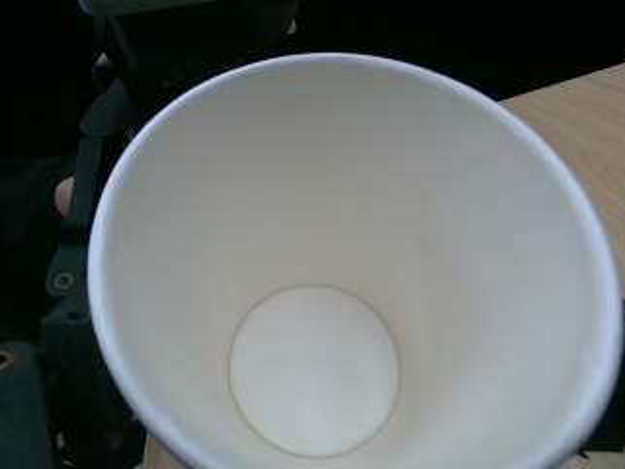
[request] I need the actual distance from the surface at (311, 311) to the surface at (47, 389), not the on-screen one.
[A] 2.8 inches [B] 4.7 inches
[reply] A
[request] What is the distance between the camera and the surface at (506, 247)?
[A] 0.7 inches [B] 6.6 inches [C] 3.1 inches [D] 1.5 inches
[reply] C
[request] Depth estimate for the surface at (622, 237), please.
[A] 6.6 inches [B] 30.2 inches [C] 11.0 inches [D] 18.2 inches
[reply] C
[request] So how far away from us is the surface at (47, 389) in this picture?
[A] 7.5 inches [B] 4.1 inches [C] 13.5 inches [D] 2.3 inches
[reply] D
